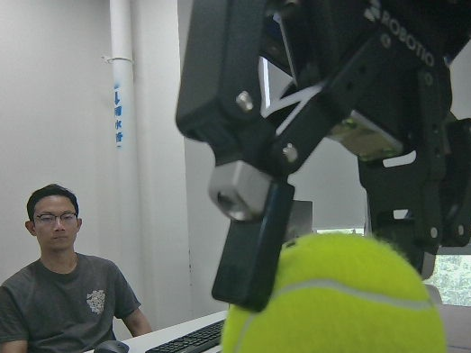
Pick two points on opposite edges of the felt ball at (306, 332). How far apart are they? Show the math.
True size ≈ 6.6 cm
Edges: (223, 332), (443, 332)
Size in the image = 443 - 223 = 220 px
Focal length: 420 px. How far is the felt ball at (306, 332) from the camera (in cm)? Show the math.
Distance = focal length × true size / size in the image = 420 × 6.6 / 220 = 12.6 cm
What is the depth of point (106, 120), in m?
2.554
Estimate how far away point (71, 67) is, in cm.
240.1
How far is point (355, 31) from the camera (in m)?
0.141
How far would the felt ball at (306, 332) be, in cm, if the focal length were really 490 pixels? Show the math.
Distance = focal length × true size / size in the image = 490 × 6.6 / 220 = 14.7 cm
